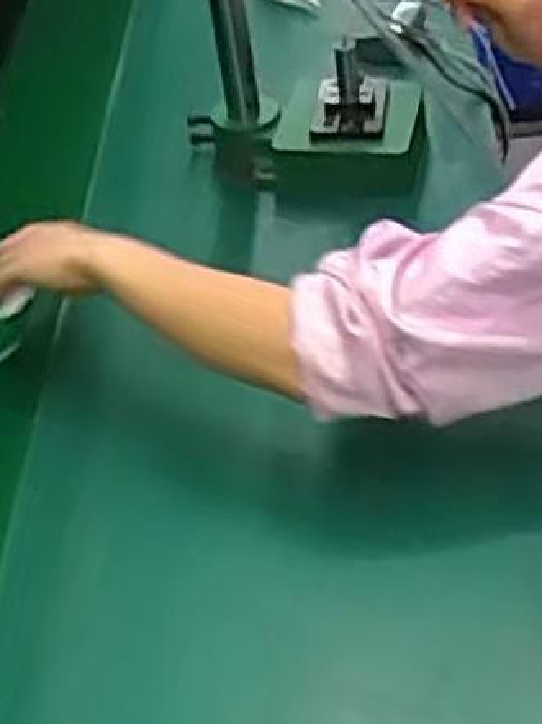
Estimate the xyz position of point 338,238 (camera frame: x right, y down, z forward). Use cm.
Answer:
(5.9, -10.9, 101.1)

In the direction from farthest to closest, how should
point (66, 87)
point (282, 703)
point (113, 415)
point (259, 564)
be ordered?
1. point (66, 87)
2. point (113, 415)
3. point (259, 564)
4. point (282, 703)

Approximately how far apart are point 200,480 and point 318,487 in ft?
0.268

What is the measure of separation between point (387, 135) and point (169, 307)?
33.8 centimetres

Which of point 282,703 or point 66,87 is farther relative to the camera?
point 66,87

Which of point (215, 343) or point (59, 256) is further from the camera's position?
point (59, 256)

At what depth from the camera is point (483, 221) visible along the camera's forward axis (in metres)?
0.702

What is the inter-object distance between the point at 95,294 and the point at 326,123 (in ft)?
1.009

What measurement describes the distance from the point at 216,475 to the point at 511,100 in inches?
21.69

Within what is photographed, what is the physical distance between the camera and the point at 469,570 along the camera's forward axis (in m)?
0.745

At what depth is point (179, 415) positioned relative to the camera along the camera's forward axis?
837 millimetres

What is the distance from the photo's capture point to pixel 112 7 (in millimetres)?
1588

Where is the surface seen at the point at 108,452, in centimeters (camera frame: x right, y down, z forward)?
(-11.2, 6.3, 80.6)

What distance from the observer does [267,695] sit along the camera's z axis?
67.3 cm

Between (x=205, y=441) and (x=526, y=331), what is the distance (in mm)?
251

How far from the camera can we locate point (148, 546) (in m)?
0.754

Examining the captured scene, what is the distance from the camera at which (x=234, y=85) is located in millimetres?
1057

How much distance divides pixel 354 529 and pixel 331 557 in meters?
0.030

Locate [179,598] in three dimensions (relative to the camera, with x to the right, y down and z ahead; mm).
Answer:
(-57, 147, 726)

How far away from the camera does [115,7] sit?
1.587 m

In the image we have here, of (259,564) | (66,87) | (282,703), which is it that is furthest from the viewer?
(66,87)

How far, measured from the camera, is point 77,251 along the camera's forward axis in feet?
2.716

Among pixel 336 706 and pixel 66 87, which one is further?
pixel 66 87
